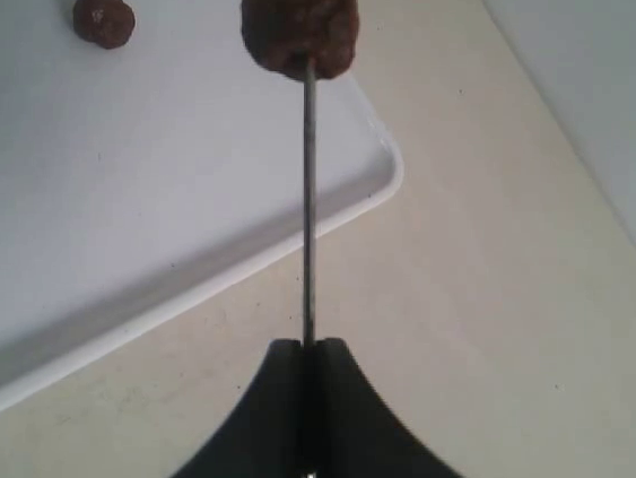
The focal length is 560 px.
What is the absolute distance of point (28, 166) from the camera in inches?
8.22

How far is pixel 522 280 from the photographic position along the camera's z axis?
33.9 cm

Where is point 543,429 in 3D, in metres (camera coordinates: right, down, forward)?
(0.118, 0.100, 0.300)

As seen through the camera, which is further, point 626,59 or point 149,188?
point 626,59

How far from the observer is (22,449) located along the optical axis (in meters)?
0.176

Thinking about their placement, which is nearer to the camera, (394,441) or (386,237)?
(394,441)

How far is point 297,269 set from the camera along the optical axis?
257mm

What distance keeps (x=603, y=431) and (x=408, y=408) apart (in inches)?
5.51

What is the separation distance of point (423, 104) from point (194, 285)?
0.679 ft

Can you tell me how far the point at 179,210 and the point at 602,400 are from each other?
268 millimetres

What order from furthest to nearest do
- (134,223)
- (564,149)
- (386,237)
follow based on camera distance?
(564,149) > (386,237) > (134,223)

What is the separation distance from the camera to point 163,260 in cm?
22.3

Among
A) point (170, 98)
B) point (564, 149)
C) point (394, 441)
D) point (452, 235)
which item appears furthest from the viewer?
point (564, 149)

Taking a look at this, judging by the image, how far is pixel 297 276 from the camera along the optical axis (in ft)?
0.838

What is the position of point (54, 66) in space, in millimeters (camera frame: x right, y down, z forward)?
(-110, -72, 230)

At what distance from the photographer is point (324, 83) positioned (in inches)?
12.29

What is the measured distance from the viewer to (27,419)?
0.590ft

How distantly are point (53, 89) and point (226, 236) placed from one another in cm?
9.2

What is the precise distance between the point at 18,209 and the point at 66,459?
0.089 meters

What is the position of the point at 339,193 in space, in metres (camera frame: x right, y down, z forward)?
(0.011, -0.023, 0.286)

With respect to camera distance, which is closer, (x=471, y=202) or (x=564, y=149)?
(x=471, y=202)

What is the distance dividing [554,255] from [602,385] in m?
0.082

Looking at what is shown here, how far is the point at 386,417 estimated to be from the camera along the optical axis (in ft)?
0.283
